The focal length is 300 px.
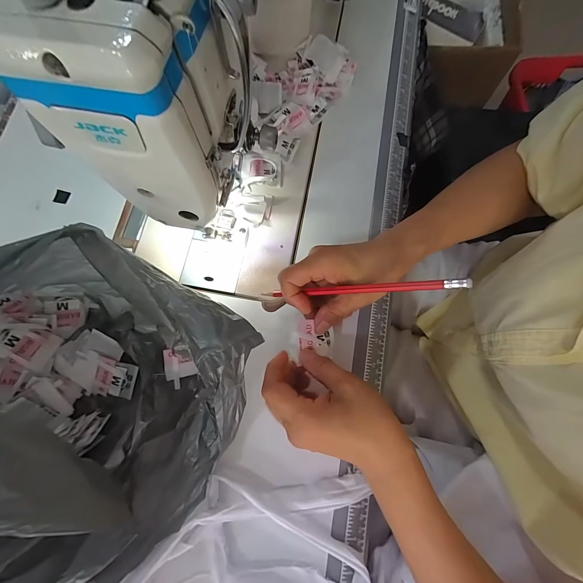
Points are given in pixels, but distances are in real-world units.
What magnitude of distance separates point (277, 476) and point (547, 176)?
0.368 metres

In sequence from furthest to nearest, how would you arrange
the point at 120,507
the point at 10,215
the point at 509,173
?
the point at 10,215 > the point at 509,173 > the point at 120,507

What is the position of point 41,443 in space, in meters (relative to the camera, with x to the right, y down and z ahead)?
(-0.121, 0.074, 0.143)

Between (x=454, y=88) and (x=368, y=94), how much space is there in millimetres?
445

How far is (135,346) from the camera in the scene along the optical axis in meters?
0.271

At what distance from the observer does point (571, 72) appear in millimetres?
869

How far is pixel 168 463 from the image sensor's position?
0.873 feet

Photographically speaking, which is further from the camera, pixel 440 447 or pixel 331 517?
pixel 440 447

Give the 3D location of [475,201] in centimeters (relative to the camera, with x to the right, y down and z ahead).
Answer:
(19.0, -9.2, 30.5)

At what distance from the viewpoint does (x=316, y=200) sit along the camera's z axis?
34.7 cm

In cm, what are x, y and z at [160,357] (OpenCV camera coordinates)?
(-12.4, 6.2, 27.9)

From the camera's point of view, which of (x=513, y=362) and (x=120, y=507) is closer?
(x=120, y=507)

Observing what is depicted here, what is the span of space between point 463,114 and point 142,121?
31.77 inches

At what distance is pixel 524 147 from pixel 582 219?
10.9cm

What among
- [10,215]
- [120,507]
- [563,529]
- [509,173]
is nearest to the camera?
[120,507]

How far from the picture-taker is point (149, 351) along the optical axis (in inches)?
10.84

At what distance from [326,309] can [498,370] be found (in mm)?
174

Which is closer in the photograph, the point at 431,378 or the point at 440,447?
the point at 440,447

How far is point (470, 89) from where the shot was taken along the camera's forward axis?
674mm

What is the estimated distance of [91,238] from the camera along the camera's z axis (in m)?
0.224

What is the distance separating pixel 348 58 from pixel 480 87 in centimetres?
48.0

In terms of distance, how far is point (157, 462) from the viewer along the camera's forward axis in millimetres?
265

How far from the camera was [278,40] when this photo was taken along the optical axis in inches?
14.71
